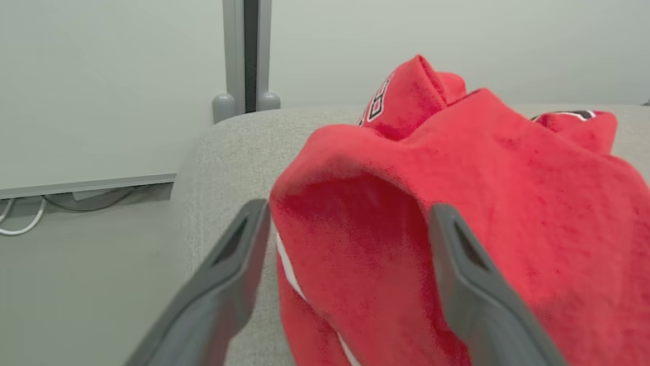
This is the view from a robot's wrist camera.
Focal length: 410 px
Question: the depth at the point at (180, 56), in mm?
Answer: 658 mm

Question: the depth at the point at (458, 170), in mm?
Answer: 127 mm

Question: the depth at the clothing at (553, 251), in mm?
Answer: 124 mm

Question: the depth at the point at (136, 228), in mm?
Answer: 772 mm

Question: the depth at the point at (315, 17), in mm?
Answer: 676 mm

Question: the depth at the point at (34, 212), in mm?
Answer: 776 mm

